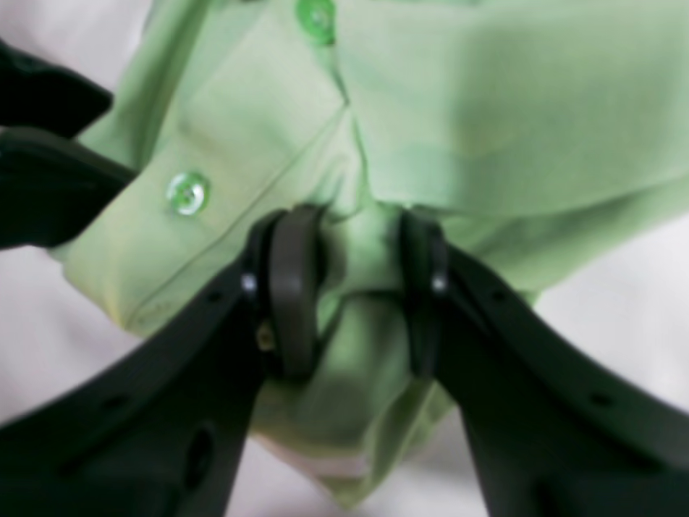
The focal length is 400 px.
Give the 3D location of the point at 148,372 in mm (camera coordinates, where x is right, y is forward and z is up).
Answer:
(-31, 63, -18)

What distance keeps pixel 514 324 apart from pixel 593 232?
0.199ft

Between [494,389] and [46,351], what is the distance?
0.641ft

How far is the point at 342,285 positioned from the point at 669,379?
0.096 meters

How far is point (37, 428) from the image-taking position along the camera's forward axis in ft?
0.168

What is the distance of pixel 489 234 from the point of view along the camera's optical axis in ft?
0.384

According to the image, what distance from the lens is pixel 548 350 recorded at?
0.209 feet

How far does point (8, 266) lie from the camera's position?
0.201 metres

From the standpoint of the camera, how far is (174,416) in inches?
2.41

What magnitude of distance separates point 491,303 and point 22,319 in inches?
8.38

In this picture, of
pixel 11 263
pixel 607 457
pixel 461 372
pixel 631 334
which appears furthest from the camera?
pixel 11 263

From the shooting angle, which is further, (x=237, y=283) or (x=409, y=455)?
(x=409, y=455)

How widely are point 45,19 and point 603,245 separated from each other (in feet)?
1.015

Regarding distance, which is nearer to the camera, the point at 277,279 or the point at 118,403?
the point at 118,403

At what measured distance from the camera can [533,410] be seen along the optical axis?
5.9cm

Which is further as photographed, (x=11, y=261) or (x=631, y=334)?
(x=11, y=261)

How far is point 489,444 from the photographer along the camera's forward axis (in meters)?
0.073

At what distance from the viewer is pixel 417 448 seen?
0.121 m

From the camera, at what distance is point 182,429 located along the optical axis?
0.063 m

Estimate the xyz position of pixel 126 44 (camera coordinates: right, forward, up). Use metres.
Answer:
(-0.113, 0.209, 0.111)

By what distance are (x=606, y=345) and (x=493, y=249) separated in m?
0.044

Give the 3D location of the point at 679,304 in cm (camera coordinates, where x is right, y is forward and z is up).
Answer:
(9.7, 11.1, -1.3)

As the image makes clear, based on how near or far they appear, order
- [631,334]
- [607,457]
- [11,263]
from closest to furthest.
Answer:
1. [607,457]
2. [631,334]
3. [11,263]
